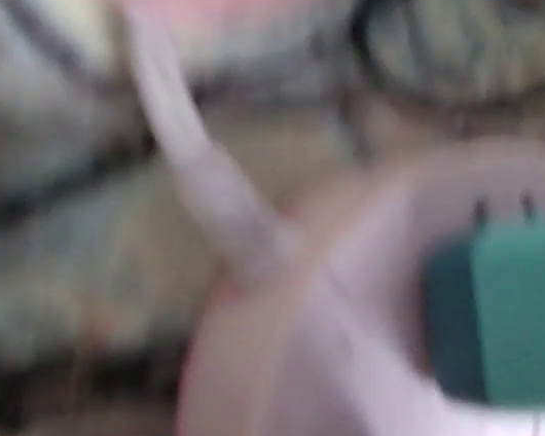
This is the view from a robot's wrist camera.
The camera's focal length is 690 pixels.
**Along the viewing direction, how far away is the spot at 203,221?**
Close to 4.4 inches.

**Who is nearer to the camera, the spot at 175,156 or the spot at 528,407?**
The spot at 528,407 is closest.

**Guess how far the spot at 232,367 is from the lens.**
It's roughly 3.6 inches from the lens.

**How distant is the spot at 234,321 from the spot at 175,156?**
1.2 inches or so.

**How far does the camera sit from the spot at 424,161?**
That's 4.0 inches.

